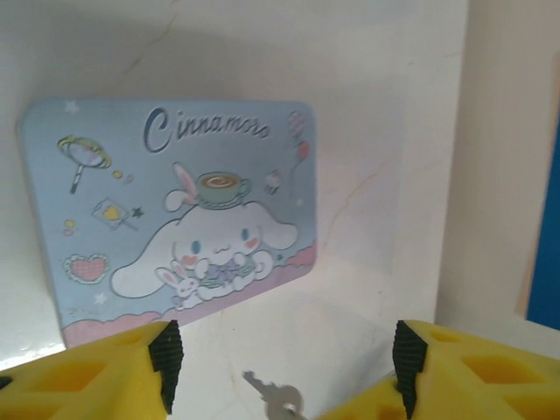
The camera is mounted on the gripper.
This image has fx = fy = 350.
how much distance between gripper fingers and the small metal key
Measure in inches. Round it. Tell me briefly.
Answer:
That's about 13 inches.
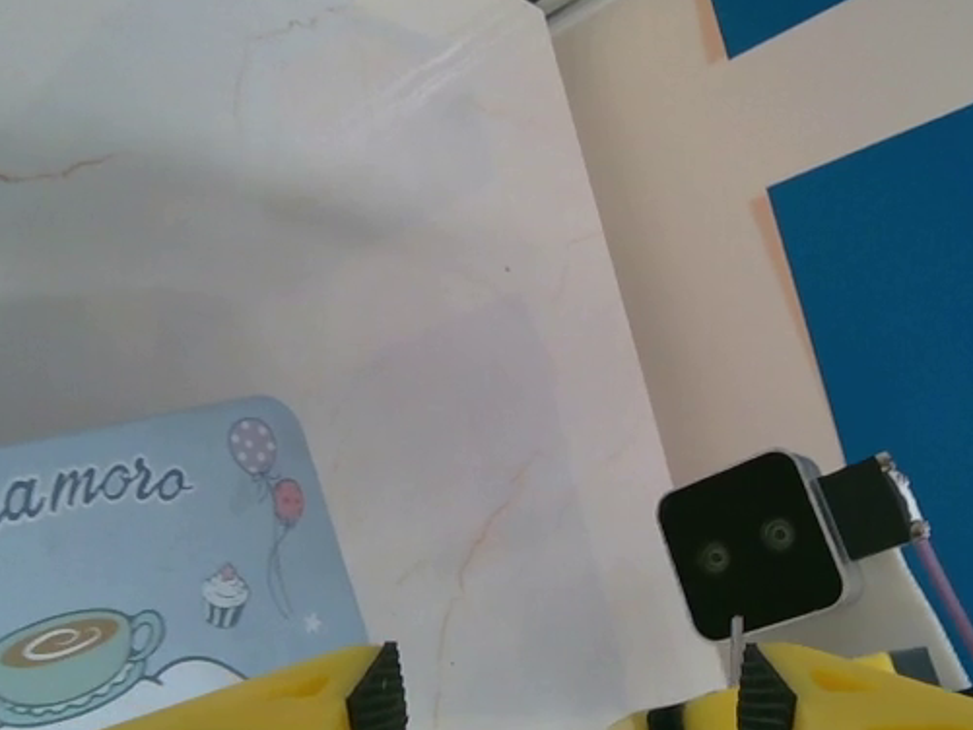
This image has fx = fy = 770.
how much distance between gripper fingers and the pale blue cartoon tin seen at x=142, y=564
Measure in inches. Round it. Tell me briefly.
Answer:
That's about 6 inches.
